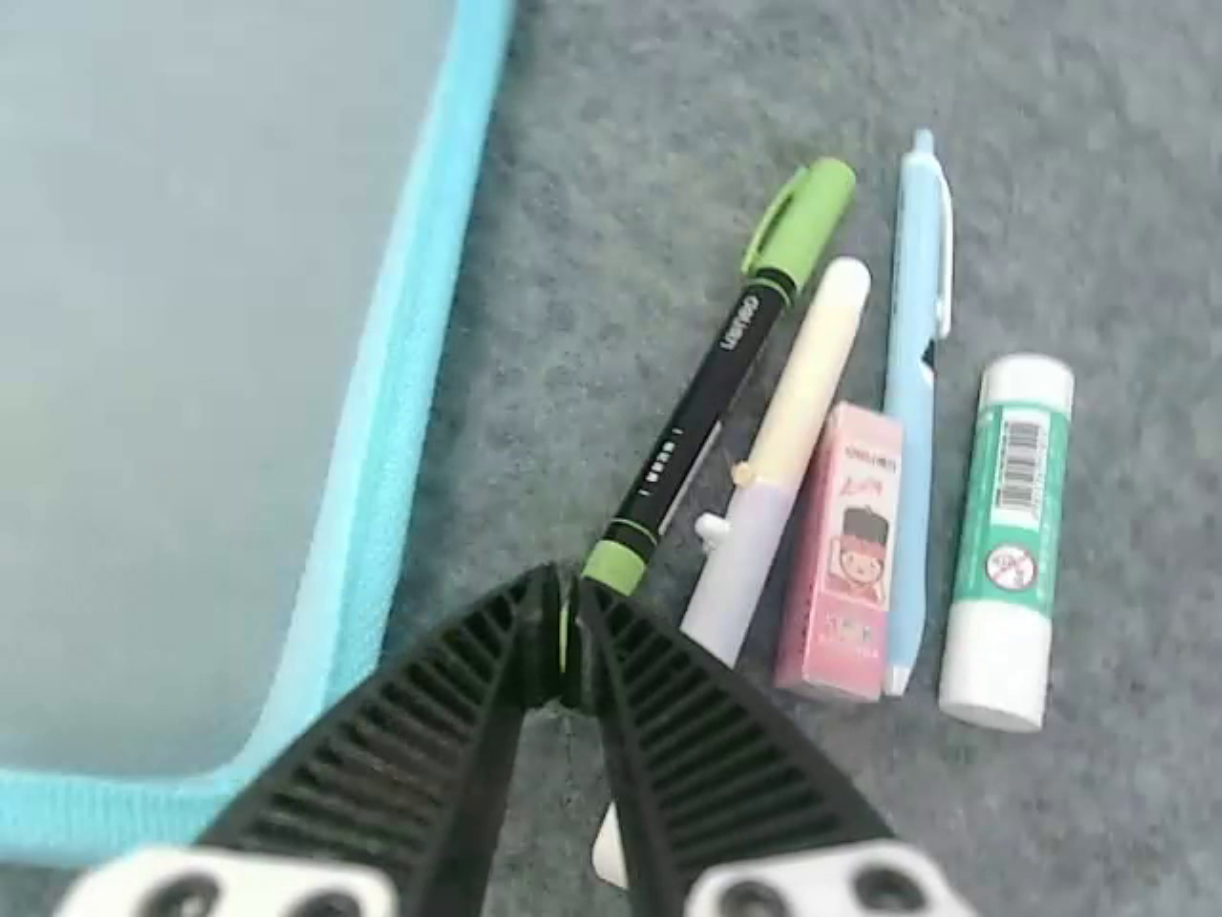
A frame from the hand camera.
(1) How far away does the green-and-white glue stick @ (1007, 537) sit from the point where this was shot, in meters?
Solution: approx. 0.18 meters
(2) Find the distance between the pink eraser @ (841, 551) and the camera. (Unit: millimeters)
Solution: approx. 171 millimeters
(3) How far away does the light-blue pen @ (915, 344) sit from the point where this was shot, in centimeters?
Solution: approx. 20 centimeters
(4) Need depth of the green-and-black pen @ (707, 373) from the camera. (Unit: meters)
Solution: approx. 0.18 meters
